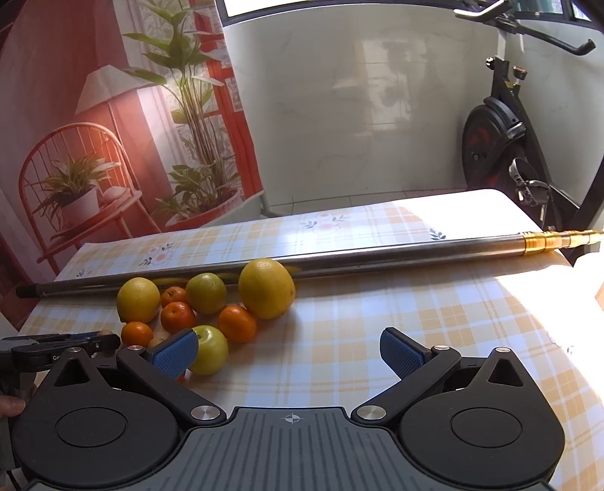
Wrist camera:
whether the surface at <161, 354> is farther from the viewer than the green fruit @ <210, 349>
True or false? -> False
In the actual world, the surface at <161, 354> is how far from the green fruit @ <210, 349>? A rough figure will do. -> 0.14 metres
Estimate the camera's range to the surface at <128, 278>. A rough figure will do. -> 0.36 metres
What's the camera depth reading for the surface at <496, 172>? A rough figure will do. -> 0.81 metres
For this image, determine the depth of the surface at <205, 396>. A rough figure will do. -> 0.23 metres
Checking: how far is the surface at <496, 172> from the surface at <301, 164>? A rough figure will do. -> 0.90 metres
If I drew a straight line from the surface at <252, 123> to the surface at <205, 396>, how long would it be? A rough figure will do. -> 1.24 metres
